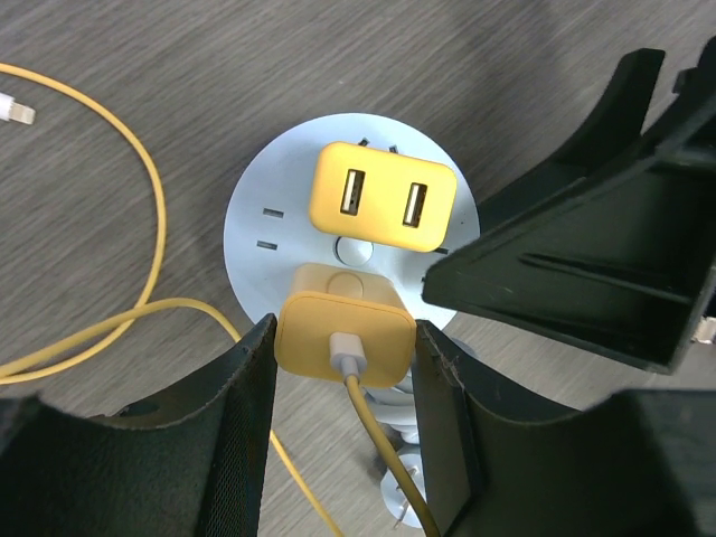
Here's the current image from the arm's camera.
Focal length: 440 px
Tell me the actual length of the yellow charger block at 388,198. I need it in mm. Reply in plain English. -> Somewhere around 42 millimeters.
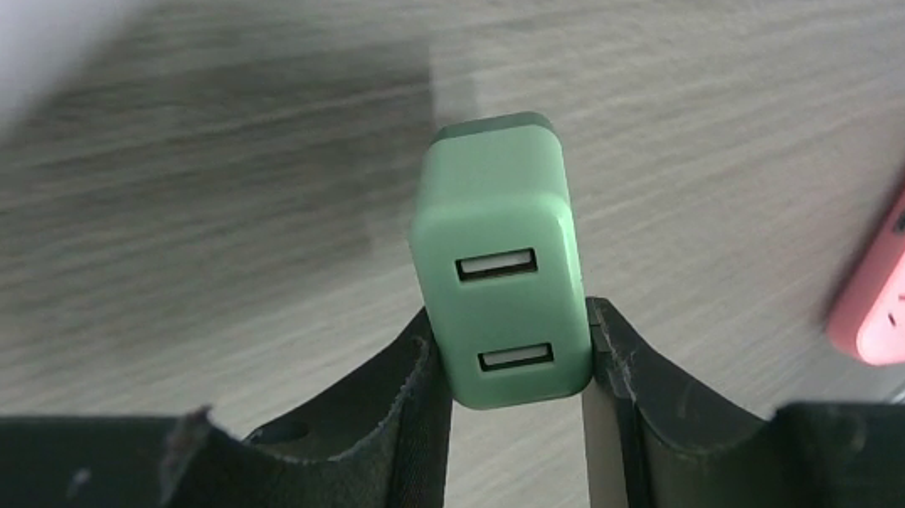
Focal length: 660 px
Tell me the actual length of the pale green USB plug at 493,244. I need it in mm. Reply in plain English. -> Somewhere around 54 millimeters.
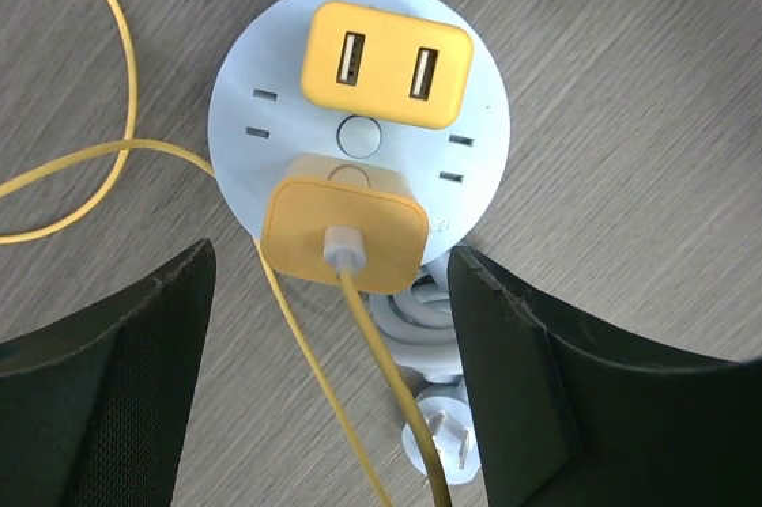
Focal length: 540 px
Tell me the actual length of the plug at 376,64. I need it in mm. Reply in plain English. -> Somewhere around 39 millimeters.
